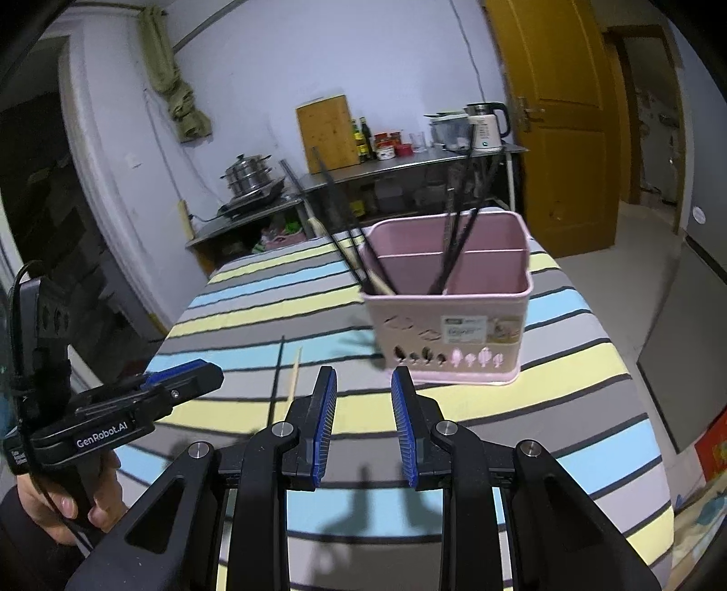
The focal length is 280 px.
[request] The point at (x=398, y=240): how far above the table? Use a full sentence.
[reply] Relative to the table, the height of the point at (x=398, y=240) is 11.3 centimeters.
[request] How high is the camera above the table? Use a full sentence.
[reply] The lens's height over the table is 24.1 centimeters.
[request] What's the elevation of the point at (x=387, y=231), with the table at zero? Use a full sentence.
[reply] Relative to the table, the height of the point at (x=387, y=231) is 12.4 centimeters.
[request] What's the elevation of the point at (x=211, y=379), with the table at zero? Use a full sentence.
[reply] The point at (x=211, y=379) is 13.2 centimeters above the table.
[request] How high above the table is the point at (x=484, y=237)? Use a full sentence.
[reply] Measured up from the table, the point at (x=484, y=237) is at 11.0 centimeters.
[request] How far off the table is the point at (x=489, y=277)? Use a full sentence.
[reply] Measured up from the table, the point at (x=489, y=277) is at 9.4 centimeters.
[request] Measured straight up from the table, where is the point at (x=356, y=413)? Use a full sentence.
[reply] The point at (x=356, y=413) is 0.0 centimeters above the table.
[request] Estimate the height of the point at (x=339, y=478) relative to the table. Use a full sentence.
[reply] The point at (x=339, y=478) is 0.0 centimeters above the table.
